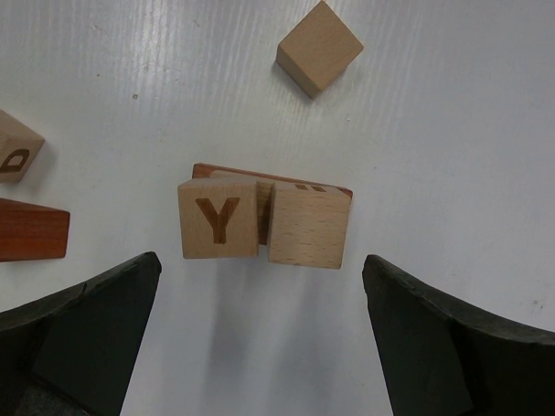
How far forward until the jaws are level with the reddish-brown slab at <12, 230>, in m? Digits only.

0.036

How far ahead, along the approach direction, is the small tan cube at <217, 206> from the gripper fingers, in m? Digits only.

0.011

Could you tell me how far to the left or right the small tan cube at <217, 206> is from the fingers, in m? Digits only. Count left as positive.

0.016

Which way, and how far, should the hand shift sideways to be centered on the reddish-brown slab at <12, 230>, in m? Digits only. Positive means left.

0.137

